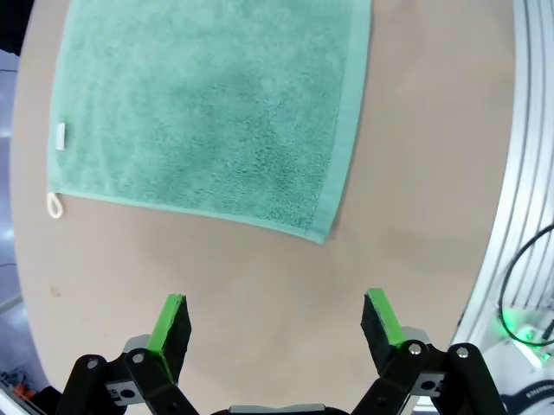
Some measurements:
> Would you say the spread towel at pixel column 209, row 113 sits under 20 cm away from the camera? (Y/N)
N
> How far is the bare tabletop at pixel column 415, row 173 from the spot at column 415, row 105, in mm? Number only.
57
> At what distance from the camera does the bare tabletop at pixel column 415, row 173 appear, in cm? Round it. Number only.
24
